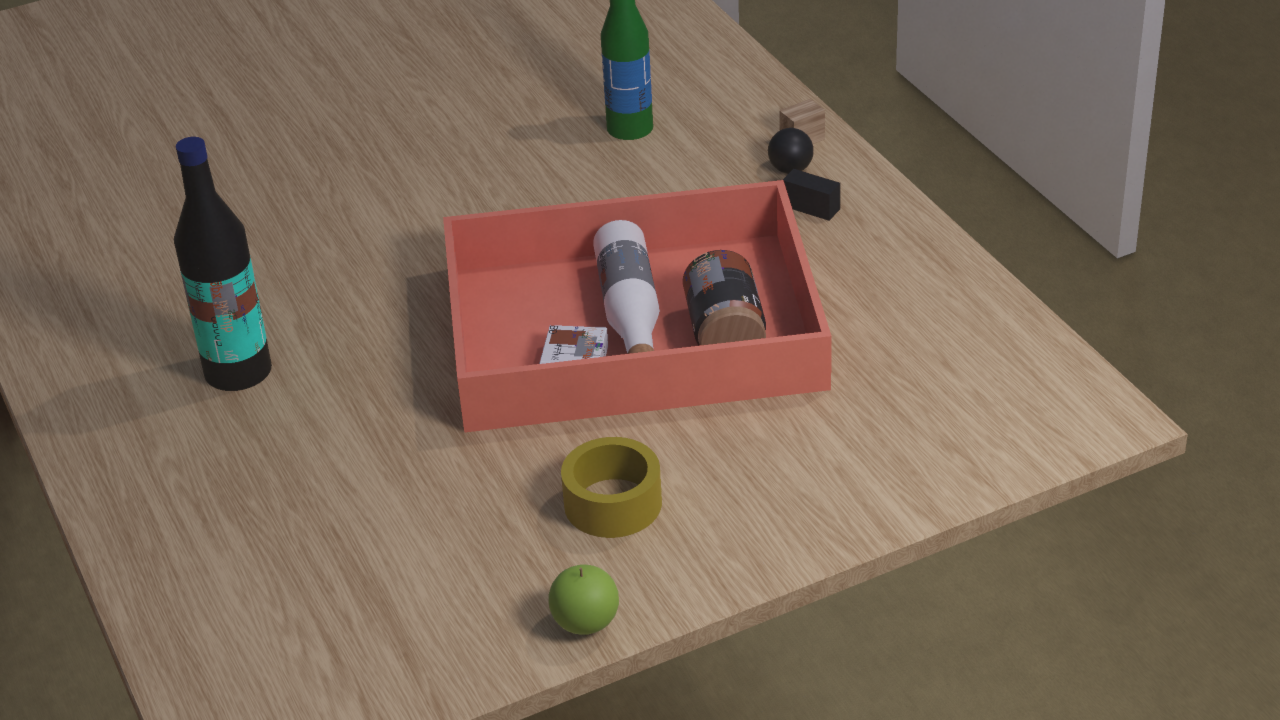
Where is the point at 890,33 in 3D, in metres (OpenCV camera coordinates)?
(0.534, -0.696, 4.615)

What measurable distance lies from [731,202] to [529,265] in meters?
0.249

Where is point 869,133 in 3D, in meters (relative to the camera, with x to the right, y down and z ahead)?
(0.458, -0.452, 4.319)

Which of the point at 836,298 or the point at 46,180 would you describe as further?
the point at 46,180

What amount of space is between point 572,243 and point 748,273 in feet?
0.806

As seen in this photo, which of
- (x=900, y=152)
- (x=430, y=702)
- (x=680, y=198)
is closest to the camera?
(x=430, y=702)

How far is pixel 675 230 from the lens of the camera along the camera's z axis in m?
2.557

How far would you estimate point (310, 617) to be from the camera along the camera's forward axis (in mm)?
2124

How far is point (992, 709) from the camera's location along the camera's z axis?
3.129m

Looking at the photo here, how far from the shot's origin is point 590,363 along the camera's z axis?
2.292m

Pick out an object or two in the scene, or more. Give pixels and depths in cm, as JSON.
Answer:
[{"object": "block", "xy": [813, 194], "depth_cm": 259.2}, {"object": "ball", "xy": [790, 150], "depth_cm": 264.4}]

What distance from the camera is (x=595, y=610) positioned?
80.72 inches

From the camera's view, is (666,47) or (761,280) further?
(666,47)

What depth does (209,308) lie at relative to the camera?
7.652ft

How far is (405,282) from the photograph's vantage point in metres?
2.546

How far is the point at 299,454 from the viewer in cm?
231.5

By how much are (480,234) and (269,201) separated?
32.4 centimetres

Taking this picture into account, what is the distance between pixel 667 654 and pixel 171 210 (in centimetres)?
97.3
